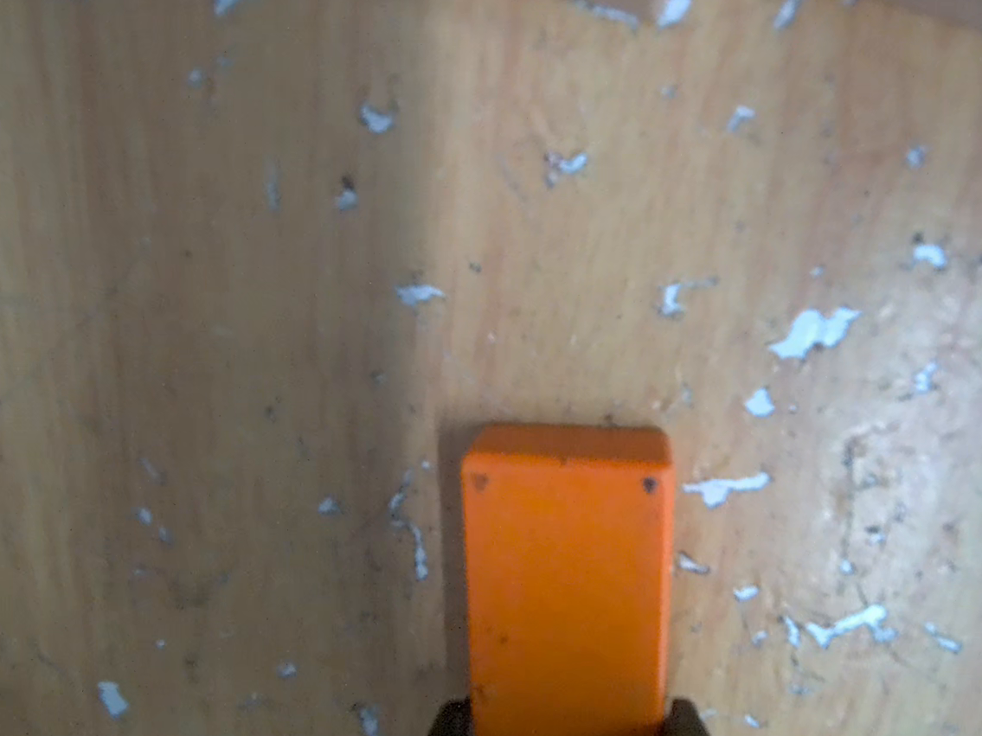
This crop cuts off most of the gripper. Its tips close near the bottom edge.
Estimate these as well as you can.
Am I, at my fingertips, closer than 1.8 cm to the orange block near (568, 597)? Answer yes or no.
no
